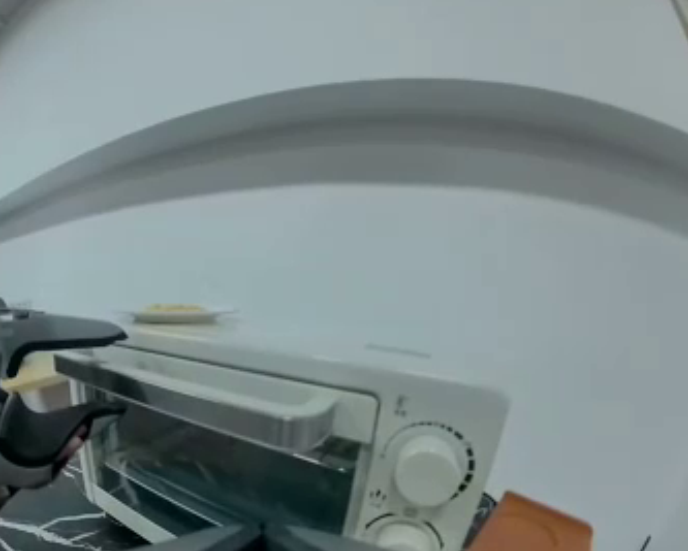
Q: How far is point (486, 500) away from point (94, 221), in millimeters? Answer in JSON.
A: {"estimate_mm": 1417}
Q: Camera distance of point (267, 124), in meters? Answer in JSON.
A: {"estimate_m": 0.801}
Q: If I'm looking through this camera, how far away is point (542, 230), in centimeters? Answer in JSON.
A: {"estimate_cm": 67.6}
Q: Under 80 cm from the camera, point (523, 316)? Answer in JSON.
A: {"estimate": true}
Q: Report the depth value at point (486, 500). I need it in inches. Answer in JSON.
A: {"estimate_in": 16.6}
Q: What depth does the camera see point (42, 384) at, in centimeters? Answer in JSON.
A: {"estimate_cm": 70.3}
